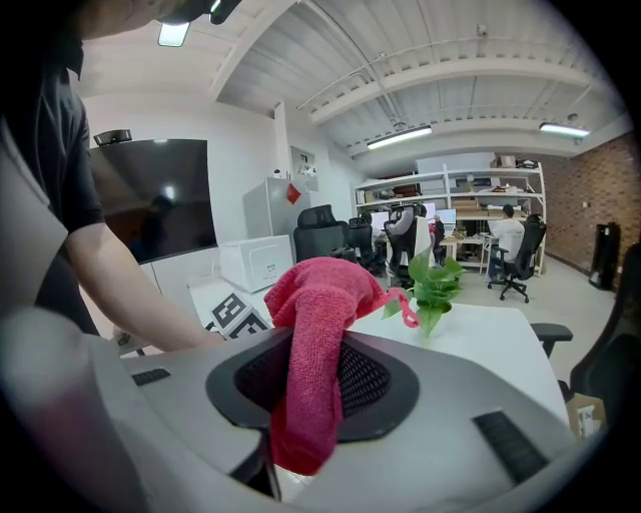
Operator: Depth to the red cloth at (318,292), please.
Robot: Roughly 0.10 metres.
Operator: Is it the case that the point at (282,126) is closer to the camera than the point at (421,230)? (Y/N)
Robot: N.
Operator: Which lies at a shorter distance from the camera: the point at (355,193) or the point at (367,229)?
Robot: The point at (367,229) is closest.
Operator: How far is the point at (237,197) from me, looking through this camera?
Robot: 1.47 metres from the camera.
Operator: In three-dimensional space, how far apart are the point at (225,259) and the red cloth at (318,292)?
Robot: It comes to 0.84 metres.
